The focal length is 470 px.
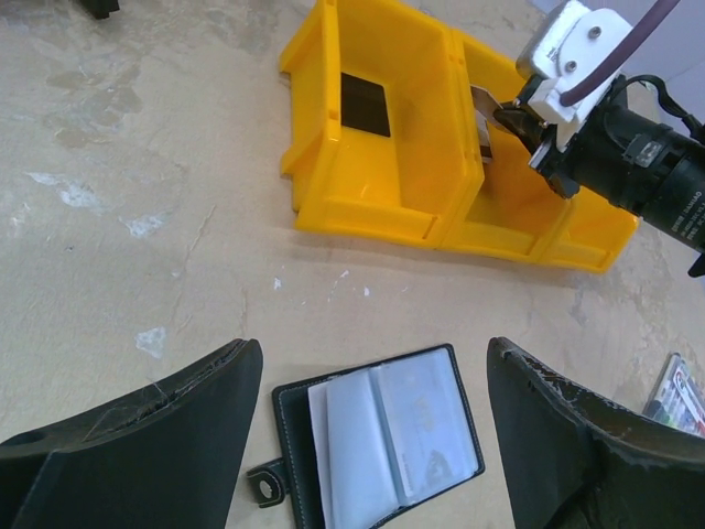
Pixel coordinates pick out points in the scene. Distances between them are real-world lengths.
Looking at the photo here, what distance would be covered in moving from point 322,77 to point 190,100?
0.096 metres

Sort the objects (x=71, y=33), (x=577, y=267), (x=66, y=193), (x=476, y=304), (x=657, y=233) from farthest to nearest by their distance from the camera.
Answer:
1. (x=657, y=233)
2. (x=577, y=267)
3. (x=476, y=304)
4. (x=71, y=33)
5. (x=66, y=193)

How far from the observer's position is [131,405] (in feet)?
0.304

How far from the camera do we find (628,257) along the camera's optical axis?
1.919 feet

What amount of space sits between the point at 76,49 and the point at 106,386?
8.03 inches

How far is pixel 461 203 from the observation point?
350 millimetres

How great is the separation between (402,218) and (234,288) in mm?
127

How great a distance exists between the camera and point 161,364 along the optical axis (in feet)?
0.902

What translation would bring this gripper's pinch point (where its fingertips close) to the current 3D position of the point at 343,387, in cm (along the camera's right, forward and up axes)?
(-1.2, 16.4, -5.4)

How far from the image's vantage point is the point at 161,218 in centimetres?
29.9

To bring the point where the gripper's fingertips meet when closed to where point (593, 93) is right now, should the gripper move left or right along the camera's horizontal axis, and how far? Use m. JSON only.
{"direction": "right", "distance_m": 0.124}

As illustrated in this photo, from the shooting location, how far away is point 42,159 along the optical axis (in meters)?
0.276

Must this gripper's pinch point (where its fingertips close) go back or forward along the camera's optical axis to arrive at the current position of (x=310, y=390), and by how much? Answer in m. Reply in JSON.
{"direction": "forward", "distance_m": 0.147}

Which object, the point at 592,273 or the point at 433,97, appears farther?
the point at 592,273

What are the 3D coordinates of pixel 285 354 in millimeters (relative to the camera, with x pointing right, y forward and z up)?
(-42, 313, -58)

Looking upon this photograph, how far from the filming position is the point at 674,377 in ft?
1.782

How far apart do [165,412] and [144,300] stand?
0.208 metres

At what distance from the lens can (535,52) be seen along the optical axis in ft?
0.762

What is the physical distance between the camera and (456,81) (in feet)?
1.193

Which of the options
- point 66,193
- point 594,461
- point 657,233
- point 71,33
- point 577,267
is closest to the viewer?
point 594,461

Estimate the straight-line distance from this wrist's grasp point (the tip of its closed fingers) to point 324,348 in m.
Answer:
0.184

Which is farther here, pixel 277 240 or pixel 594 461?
pixel 277 240

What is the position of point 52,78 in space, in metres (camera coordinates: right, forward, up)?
(-0.173, 0.291, 0.108)

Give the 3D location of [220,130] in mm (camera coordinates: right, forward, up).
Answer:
(-90, 338, 92)

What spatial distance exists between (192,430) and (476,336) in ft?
1.103

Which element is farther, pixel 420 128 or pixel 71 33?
pixel 420 128
